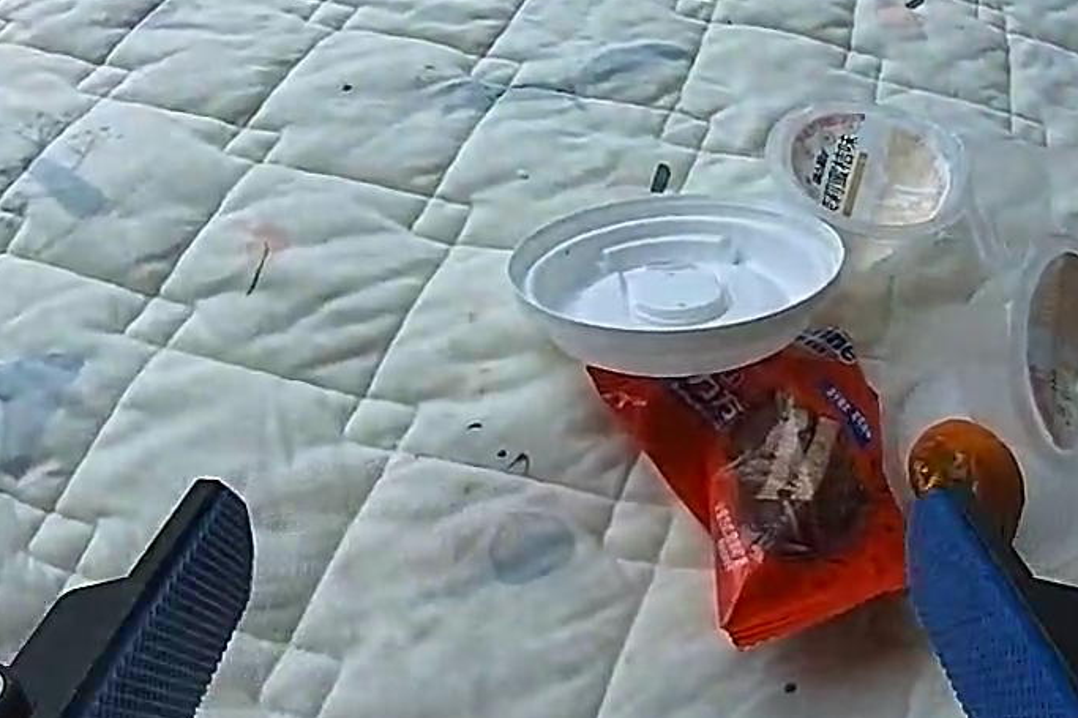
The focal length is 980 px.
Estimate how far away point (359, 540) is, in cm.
24.0
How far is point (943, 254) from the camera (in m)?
0.33
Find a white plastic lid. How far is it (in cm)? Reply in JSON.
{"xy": [657, 283], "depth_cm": 29.3}
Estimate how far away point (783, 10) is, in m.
0.41
